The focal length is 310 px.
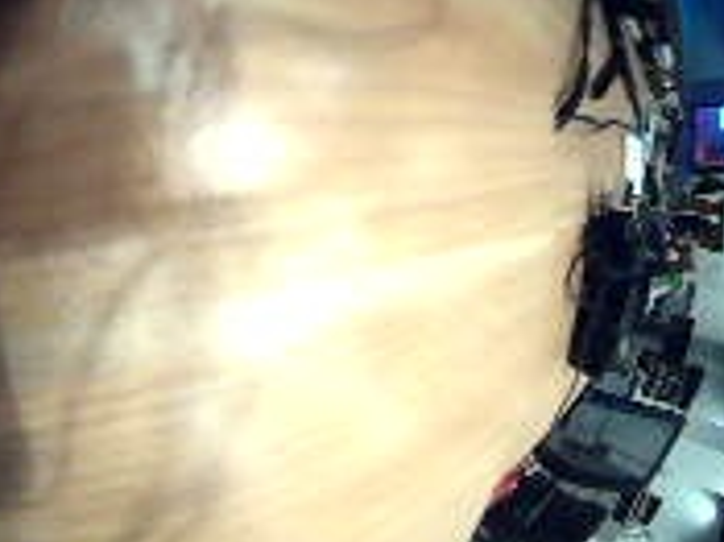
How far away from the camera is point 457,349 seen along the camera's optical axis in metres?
0.097

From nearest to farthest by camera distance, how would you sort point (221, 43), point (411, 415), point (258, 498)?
1. point (221, 43)
2. point (258, 498)
3. point (411, 415)

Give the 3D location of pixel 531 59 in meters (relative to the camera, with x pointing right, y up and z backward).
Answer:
(0.069, 0.079, -0.098)

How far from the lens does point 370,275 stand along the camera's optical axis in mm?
69

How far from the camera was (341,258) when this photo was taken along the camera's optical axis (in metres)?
0.064

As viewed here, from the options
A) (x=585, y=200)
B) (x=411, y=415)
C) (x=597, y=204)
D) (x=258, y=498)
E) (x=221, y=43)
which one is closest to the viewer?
(x=221, y=43)

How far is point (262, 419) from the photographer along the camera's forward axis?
61mm

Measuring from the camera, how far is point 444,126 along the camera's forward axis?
2.92 inches

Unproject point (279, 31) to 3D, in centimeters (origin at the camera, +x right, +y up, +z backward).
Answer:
(-1.4, 4.4, -4.5)

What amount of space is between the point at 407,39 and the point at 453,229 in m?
0.050

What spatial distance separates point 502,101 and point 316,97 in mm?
69

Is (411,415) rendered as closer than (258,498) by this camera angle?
No

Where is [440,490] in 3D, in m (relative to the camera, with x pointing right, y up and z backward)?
(0.038, -0.097, -0.122)

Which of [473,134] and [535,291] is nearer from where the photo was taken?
[473,134]

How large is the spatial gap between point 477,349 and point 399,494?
2.38 inches

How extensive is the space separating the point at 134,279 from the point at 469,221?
0.271ft

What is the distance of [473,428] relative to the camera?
0.121 m

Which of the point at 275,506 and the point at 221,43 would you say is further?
the point at 275,506

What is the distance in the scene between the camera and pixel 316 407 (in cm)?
6.9

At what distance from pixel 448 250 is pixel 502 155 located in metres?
0.039

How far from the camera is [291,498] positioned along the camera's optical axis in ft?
0.236

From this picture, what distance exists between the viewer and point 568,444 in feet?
3.381

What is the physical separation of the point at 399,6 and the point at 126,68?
62mm
